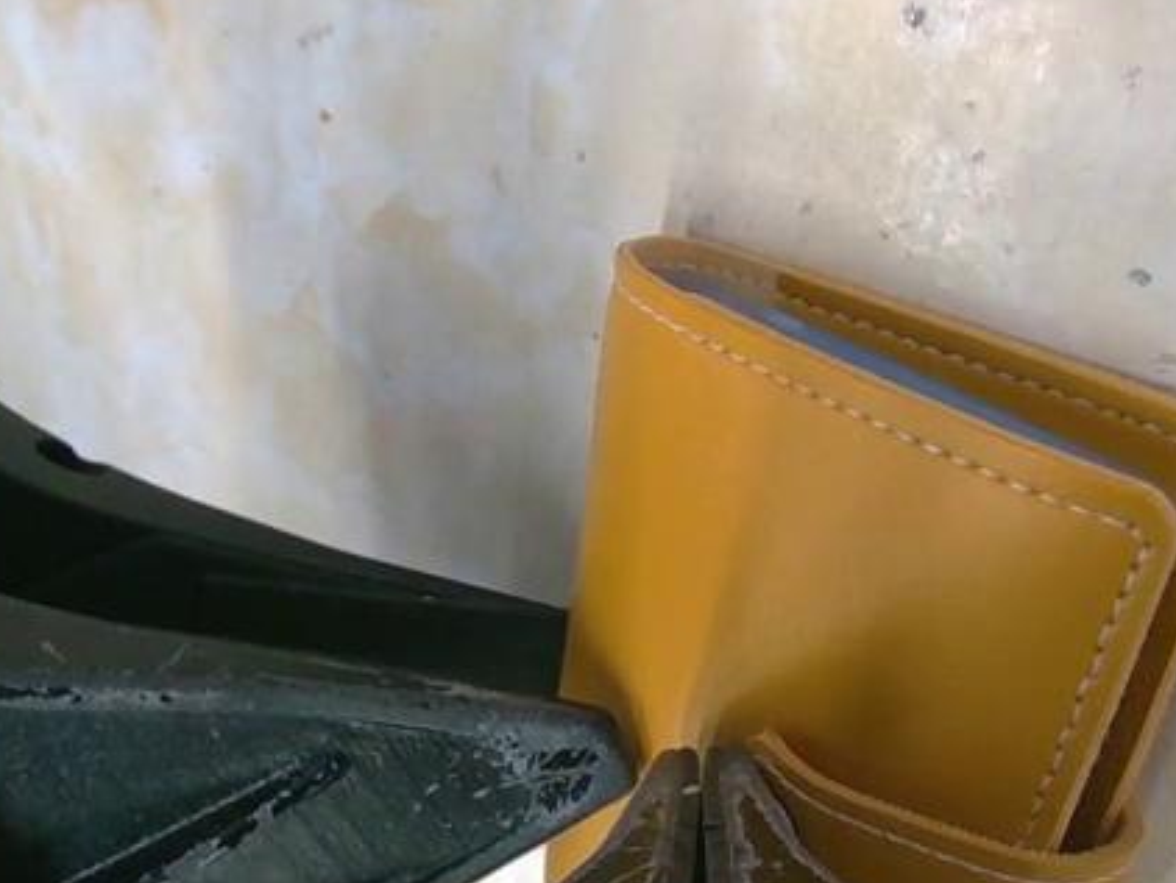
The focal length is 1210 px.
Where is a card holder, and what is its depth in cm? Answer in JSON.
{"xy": [909, 513], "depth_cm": 11.9}
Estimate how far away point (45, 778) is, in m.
0.14
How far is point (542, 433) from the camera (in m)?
0.18
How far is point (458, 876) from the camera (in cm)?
15.3
